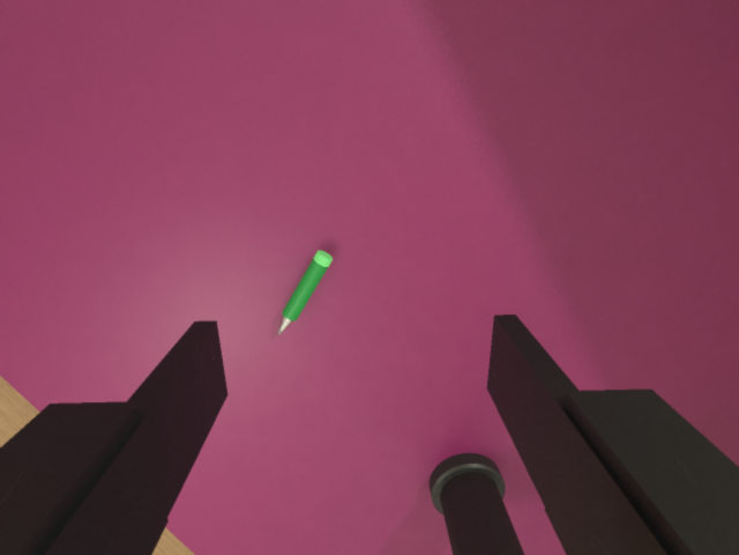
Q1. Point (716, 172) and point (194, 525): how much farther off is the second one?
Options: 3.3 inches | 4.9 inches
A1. 4.9 inches

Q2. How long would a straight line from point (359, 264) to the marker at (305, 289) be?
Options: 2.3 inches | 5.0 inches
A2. 2.3 inches

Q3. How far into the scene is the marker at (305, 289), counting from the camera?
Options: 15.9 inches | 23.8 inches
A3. 15.9 inches

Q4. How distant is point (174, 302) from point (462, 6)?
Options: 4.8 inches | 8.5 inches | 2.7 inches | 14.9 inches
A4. 14.9 inches

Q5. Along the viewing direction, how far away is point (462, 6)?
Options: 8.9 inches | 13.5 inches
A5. 13.5 inches

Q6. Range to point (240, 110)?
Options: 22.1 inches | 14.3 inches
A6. 14.3 inches

